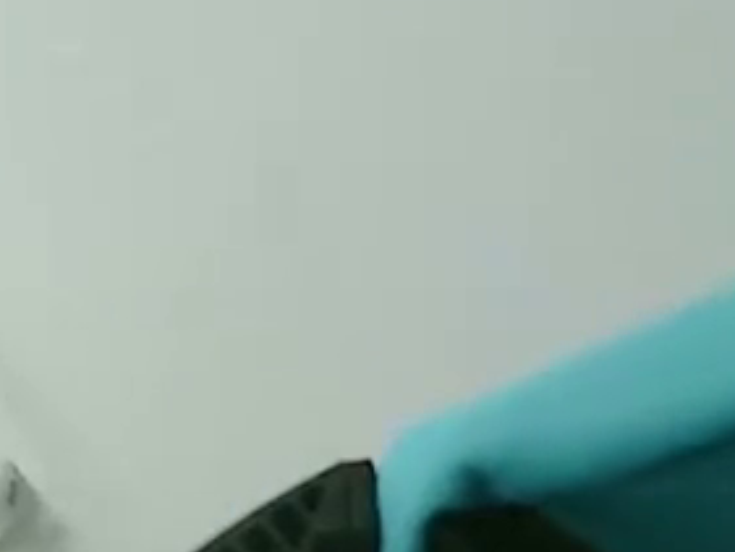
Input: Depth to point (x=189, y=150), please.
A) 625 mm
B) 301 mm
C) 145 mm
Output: A
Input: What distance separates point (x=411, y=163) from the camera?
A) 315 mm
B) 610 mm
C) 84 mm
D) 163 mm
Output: B
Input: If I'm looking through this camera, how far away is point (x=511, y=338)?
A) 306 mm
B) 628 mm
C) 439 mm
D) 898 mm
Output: B
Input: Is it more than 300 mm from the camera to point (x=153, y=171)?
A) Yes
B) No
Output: A
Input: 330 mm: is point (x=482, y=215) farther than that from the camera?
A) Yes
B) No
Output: A
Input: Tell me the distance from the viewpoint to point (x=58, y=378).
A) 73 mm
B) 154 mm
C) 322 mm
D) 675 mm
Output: D
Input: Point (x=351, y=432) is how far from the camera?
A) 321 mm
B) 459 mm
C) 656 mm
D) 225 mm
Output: C
